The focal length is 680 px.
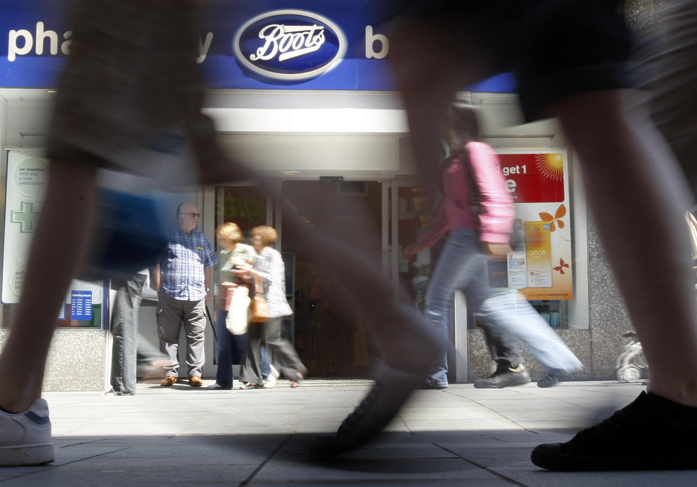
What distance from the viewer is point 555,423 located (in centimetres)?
275

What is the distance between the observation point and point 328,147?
7727mm

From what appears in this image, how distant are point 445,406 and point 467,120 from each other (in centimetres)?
157

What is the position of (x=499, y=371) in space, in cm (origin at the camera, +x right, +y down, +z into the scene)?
(72, 61, 326)

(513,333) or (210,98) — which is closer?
(210,98)

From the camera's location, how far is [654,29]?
1.46 m

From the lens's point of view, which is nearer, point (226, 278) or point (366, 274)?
point (366, 274)

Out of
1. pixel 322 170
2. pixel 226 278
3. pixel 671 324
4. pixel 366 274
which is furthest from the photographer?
pixel 322 170

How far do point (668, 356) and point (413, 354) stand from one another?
1.51 ft

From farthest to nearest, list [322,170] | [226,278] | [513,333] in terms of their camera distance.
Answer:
[322,170]
[226,278]
[513,333]

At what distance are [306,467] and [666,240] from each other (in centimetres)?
76

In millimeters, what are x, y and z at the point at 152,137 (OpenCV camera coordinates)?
(-372, -200, 1293)

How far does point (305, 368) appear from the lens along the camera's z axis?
7.62 meters

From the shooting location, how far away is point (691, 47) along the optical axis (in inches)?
64.3

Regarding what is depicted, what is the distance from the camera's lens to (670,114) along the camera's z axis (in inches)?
58.8

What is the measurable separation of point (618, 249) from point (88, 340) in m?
6.52

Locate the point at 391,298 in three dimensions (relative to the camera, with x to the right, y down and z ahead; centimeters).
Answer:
(9, 11, 136)

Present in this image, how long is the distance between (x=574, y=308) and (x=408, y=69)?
20.7ft

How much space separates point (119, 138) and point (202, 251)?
4.77 meters

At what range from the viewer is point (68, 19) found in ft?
4.21

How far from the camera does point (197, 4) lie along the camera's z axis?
1.32 m

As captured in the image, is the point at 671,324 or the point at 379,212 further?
the point at 379,212

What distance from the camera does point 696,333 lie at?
1.14 m
